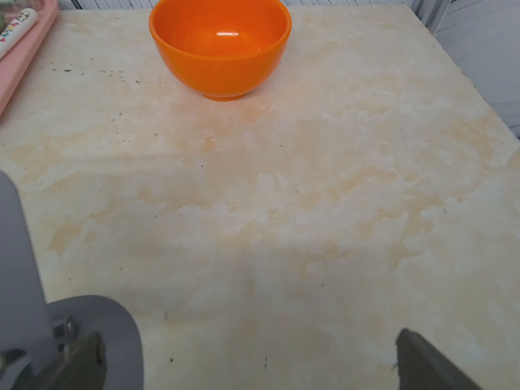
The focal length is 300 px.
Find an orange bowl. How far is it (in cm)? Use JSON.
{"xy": [220, 38], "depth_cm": 27.5}
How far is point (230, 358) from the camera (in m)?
0.154
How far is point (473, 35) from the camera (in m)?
0.343
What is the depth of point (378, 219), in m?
0.205
